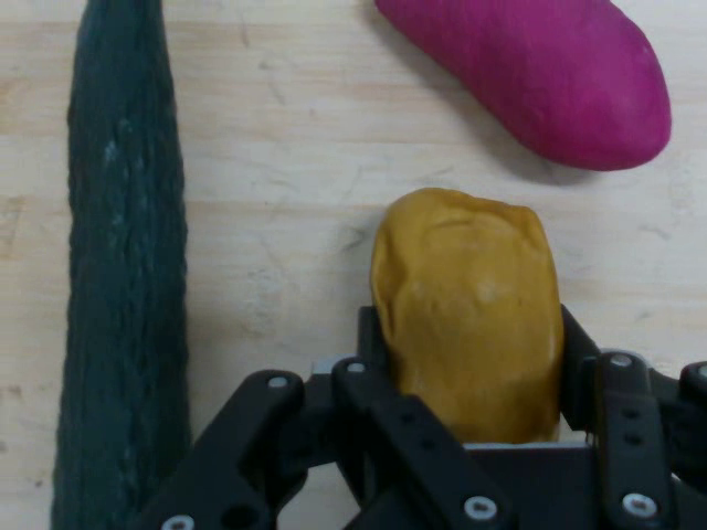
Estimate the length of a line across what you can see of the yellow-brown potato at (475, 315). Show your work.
Physical span: about 4.5 cm
Edges: (380, 315), (560, 315)
Span in the image = 560 - 380 = 180 px
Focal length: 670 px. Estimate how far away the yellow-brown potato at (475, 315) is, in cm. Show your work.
Depth = focal length * physical span / span in the image = 670 * 4.5 / 180 = 16.8 cm
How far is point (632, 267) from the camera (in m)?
0.21
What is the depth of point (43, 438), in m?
0.21
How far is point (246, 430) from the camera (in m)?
0.12
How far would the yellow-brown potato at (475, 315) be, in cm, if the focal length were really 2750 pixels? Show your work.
Depth = focal length * physical span / span in the image = 2750 * 4.5 / 180 = 68.8 cm
